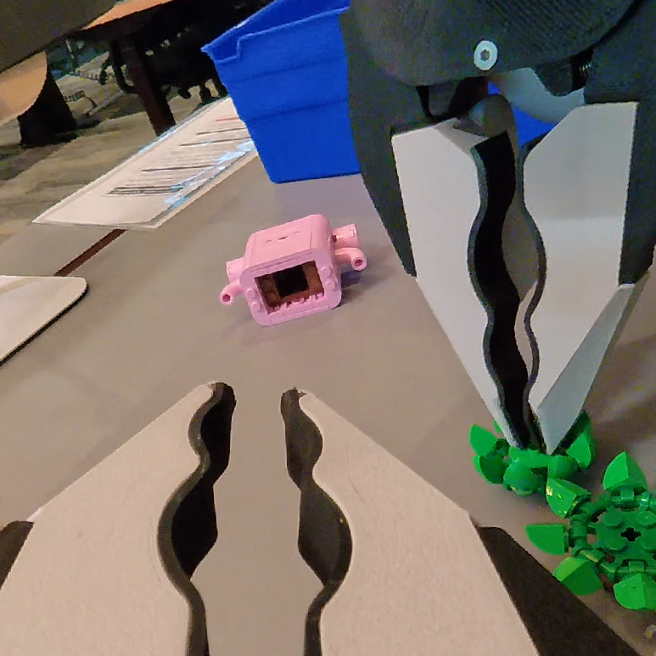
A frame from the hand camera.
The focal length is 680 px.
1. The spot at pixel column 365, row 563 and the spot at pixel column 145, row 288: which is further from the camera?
The spot at pixel column 145, row 288.
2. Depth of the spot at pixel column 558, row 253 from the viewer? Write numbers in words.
One hundred eighty-five millimetres.
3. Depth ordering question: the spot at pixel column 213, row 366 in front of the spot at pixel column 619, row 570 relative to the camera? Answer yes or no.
No.
